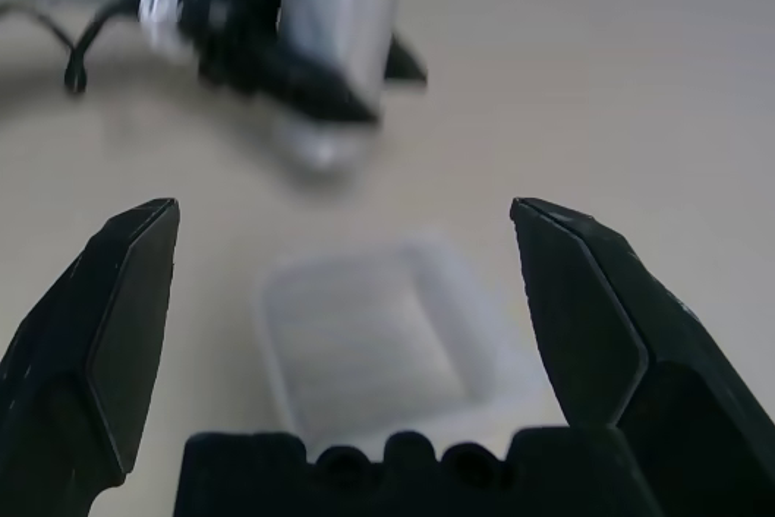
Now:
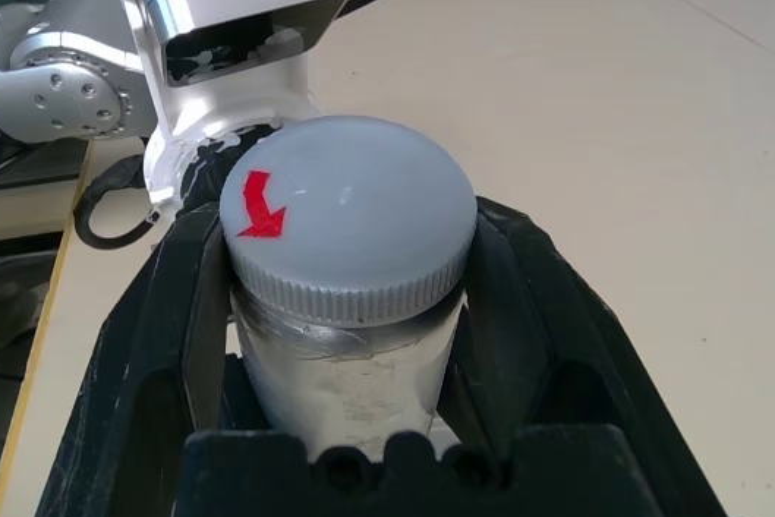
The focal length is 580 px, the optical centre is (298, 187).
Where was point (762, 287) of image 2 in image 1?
[559, 142]
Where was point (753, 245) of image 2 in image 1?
[553, 116]
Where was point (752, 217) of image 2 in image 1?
[551, 99]
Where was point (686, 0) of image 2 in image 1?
out of view
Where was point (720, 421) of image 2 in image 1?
hidden
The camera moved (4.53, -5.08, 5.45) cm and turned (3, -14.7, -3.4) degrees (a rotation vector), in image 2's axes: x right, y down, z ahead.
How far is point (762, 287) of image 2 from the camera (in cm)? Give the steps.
In image 1: (559, 142)
Lens distortion: small
With the camera's turn undone = (559, 142) rotated by (-3, 14.7, 3.4) degrees = (767, 191)
Parallax in y = 191 - 287 = -96 px
Pixels from centre = 191 - 187 = 4 px
Depth = (focal length * move down - pixels from centre * move ahead) / parallax = (580 * (-5.08) - 4 * 5.45) / (-96) = (-2946.4 - 21.8) / (-96) = -2968.2 / (-96) = 30.9 cm
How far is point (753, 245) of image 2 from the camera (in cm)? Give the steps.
In image 1: (553, 116)
Lens distortion: small
With the camera's turn undone = (553, 116) rotated by (-3, 14.7, 3.4) degrees = (760, 160)
Parallax in y = 160 - 245 = -85 px
Pixels from centre = 160 - 187 = -27 px
Depth = (focal length * move down - pixels from centre * move ahead) / parallax = (580 * (-5.08) - (-27) * 5.45) / (-85) = (-2946.4 - (-147.15)) / (-85) = -2799.25 / (-85) = 32.9 cm
